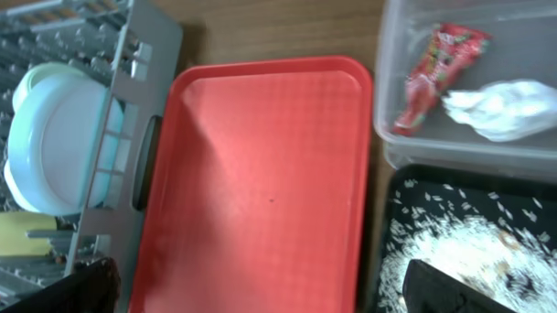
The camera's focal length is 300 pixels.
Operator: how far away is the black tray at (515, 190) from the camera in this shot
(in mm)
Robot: 278
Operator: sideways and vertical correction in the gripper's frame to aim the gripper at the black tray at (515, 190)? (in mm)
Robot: right: 240, down: 68
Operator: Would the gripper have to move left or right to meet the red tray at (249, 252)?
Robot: left
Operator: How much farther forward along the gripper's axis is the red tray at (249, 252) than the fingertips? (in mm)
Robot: 225
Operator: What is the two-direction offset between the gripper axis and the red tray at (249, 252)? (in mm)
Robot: left: 17, down: 188
